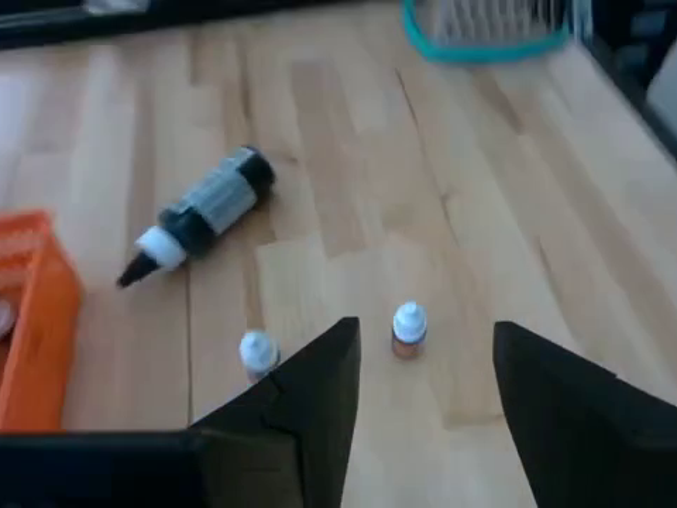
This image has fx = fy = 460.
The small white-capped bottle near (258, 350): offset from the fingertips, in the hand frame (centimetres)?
7.4 centimeters to the left / 6.5 centimeters down / 10.1 centimeters forward
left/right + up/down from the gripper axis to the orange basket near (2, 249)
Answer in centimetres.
22.9 centimeters to the left / 2.7 centimeters down
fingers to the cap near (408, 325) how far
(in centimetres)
13.0 centimeters
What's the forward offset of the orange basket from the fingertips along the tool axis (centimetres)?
14.5 centimeters
